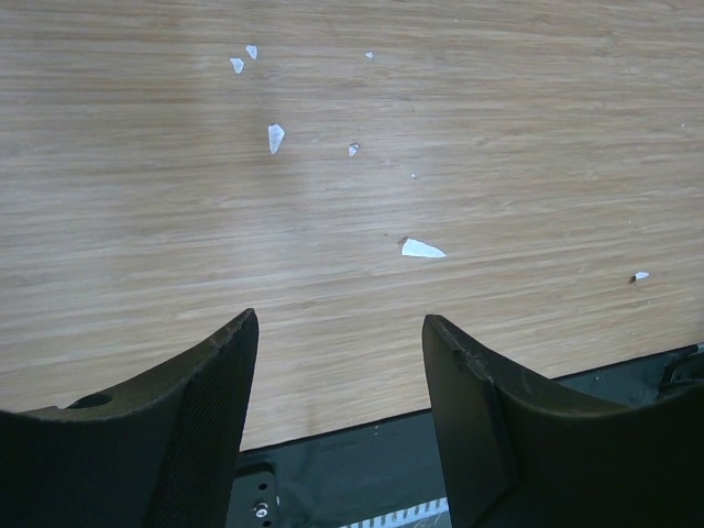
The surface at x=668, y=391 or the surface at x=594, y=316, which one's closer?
the surface at x=594, y=316
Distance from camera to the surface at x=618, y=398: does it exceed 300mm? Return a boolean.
true
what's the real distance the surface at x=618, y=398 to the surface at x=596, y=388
~40mm
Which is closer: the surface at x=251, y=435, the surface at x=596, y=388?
the surface at x=251, y=435
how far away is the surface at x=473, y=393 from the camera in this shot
~92mm
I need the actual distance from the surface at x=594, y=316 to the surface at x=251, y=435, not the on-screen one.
~310mm
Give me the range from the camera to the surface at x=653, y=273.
~390mm
